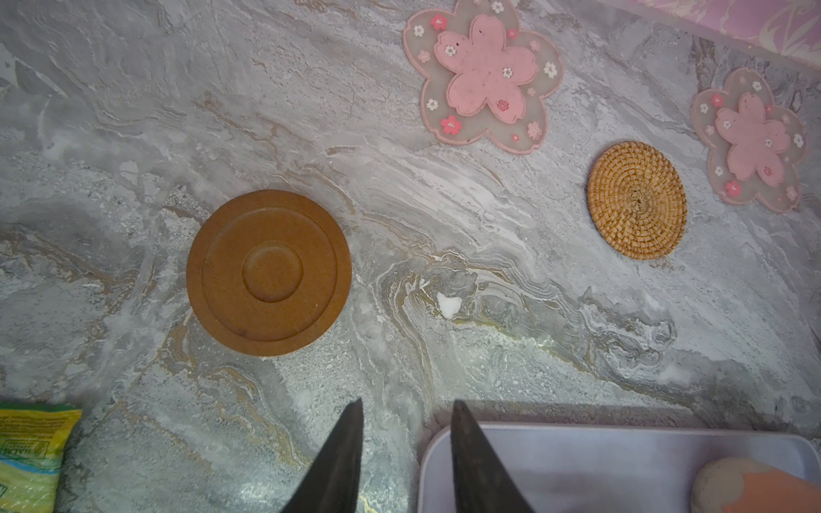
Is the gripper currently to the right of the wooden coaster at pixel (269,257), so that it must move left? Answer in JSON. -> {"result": true}
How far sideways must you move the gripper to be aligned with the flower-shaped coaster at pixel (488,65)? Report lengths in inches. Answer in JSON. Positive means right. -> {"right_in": 3.0}
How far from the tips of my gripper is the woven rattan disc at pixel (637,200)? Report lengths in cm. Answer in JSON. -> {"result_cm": 29.7}
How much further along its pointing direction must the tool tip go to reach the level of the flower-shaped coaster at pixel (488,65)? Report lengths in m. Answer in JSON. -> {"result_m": 0.247}
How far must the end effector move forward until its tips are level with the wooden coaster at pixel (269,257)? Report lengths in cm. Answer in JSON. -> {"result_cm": 12.2}
